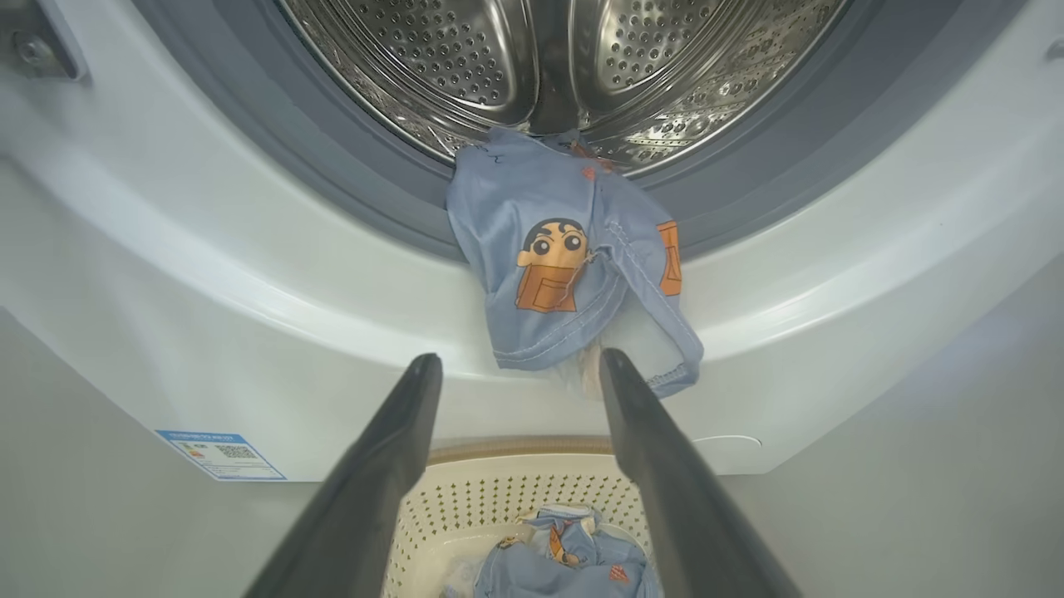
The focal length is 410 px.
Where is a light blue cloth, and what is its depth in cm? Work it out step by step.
Position in the image: (563, 231)
Edges: (482, 284), (678, 241)
Size in the image = sqrt((678 - 482)**2 + (284 - 241)**2) = 201 px
Physical size ~ 10.1 cm
Distance from the camera = focal length * physical size / size in the image = 410 * 10.1 / 201 = 20.6 cm
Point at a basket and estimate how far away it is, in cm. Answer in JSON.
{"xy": [485, 484], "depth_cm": 34.7}
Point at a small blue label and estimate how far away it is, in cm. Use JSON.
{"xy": [223, 453], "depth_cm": 33.9}
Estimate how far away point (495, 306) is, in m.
0.199
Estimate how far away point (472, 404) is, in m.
0.289
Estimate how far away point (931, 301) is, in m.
0.225
